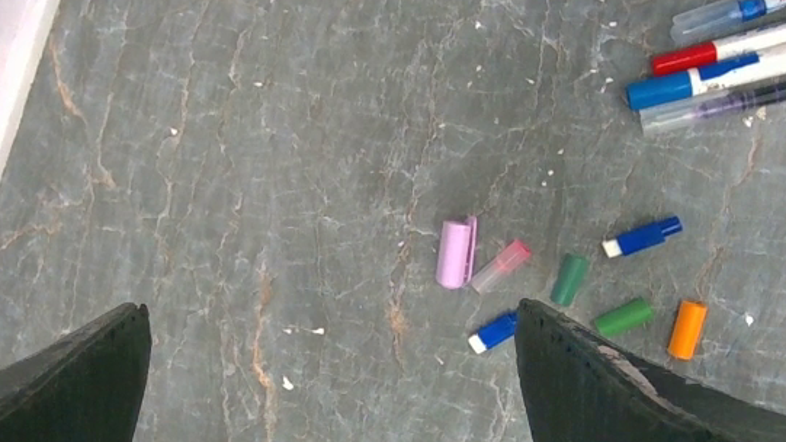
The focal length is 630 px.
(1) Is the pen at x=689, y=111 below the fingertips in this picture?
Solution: no
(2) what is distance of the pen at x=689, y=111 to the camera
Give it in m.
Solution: ~0.33 m
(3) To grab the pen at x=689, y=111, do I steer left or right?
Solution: right
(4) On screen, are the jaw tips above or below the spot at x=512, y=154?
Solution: below
